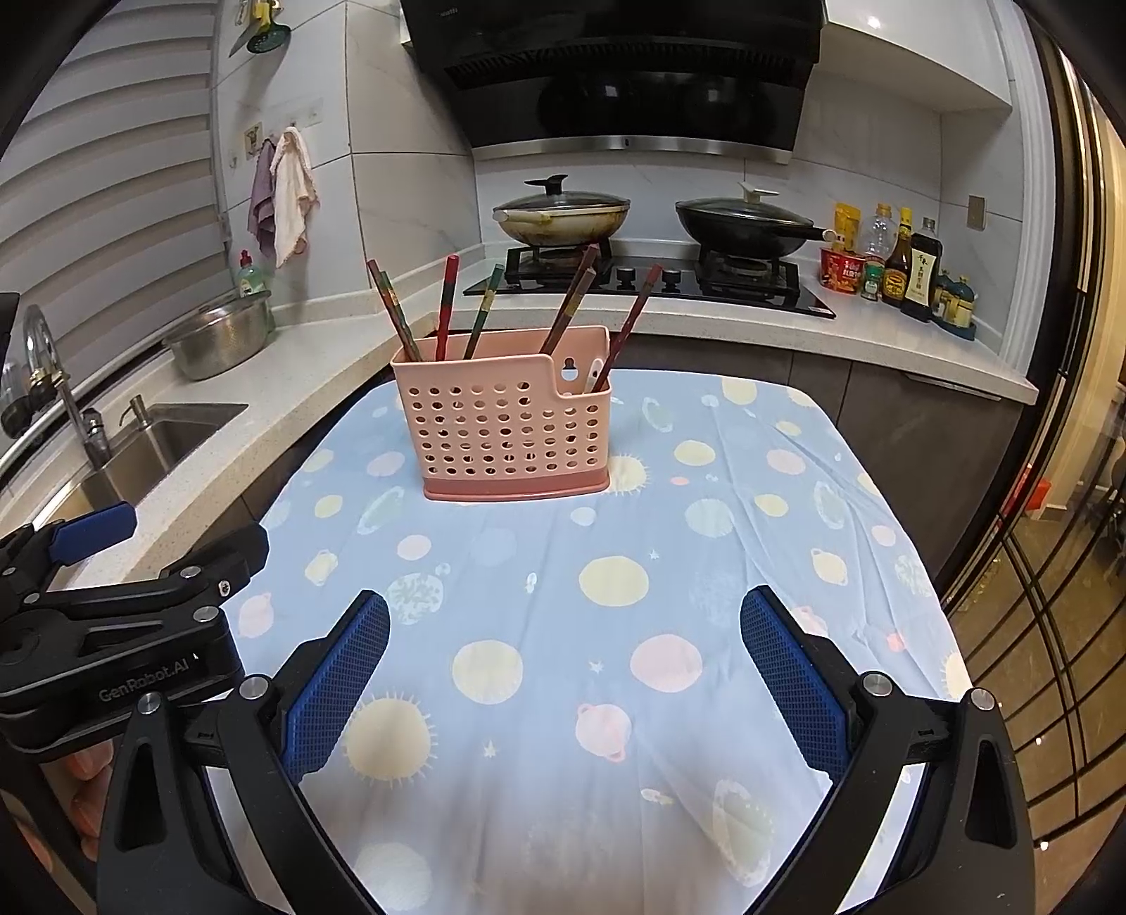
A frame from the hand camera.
Tell me the move, in the camera's own directions (left/right, up/down, forward/back), that brings the pink perforated utensil holder at (504, 433) to where the blue planet-print cloth at (599, 599) is. Give it in inches. A rough figure will do.
Right 3 inches, down 5 inches and back 2 inches.
Is the pink perforated utensil holder at (504, 433) too wide to be grasped by fingers that can open only to 10 inches?
No.
